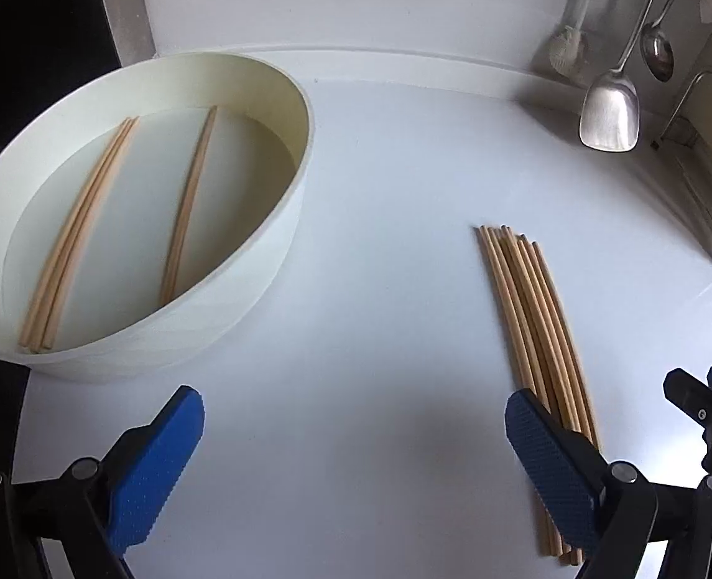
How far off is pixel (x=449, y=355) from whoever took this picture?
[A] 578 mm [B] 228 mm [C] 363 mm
B
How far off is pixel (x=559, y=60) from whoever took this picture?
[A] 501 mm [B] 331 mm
B
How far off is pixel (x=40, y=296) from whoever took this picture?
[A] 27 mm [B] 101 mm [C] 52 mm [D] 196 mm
D
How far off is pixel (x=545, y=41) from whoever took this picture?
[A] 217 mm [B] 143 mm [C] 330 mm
C
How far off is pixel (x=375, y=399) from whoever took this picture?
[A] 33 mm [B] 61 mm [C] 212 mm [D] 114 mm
C
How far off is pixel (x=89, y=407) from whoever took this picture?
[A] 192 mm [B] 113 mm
A
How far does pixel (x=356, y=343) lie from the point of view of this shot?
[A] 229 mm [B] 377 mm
A
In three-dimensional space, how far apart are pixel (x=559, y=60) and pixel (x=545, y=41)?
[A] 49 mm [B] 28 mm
B
